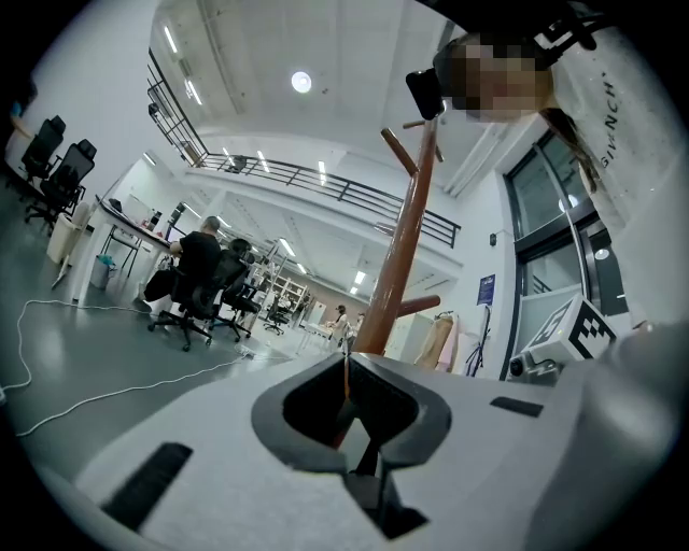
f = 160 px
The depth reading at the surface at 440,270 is 9 feet.
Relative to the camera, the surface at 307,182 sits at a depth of 11 feet.
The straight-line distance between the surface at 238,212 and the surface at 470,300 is 19 feet.
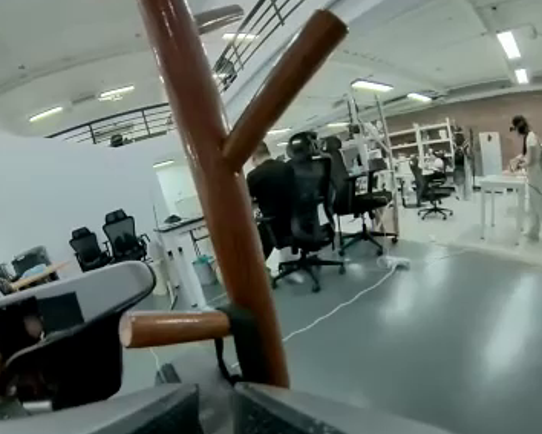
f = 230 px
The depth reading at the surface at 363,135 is 9 feet.
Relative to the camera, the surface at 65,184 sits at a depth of 11 feet.
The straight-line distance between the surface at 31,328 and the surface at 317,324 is 5 feet.
